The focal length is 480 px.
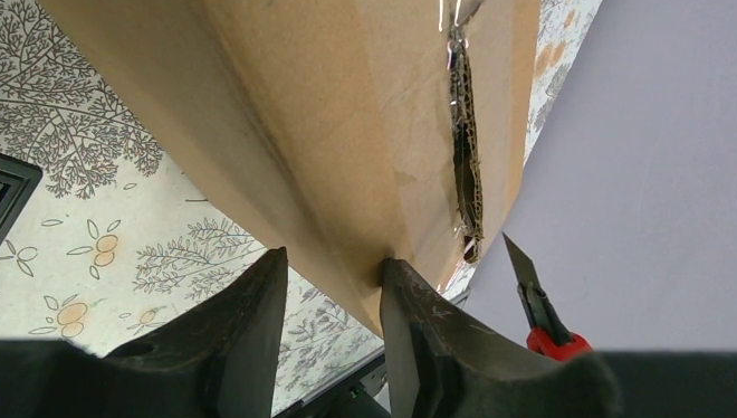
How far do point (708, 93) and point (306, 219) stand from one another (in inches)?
23.93

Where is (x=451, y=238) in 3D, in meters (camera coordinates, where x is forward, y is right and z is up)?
(0.175, 0.030, -0.011)

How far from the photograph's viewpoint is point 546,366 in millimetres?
66

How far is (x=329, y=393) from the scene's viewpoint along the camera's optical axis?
0.50 meters

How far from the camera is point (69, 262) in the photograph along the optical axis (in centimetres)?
19.5

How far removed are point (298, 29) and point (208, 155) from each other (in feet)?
0.26

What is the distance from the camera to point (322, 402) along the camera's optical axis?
1.592 feet

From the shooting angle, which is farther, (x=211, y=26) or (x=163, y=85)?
(x=163, y=85)

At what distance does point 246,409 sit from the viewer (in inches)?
3.07

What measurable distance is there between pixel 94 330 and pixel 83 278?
0.03m

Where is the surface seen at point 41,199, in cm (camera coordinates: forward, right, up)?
(17.4, -12.4, 0.4)

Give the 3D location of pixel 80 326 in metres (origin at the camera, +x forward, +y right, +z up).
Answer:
(0.216, -0.135, -0.055)

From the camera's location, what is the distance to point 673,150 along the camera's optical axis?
0.58 metres

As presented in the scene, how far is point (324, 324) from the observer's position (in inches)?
16.52

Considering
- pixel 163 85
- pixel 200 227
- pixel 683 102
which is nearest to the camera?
pixel 163 85

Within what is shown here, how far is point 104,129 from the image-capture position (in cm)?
18.0

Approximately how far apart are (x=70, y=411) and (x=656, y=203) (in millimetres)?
679

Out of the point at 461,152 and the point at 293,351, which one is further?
the point at 293,351

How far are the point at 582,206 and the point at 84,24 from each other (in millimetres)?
637

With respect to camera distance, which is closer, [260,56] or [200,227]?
[260,56]

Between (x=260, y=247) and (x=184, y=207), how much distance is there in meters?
0.07

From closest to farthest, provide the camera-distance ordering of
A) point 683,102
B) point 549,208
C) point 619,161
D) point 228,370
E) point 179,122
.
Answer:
1. point 228,370
2. point 179,122
3. point 683,102
4. point 619,161
5. point 549,208

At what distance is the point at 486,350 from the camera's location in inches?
3.02
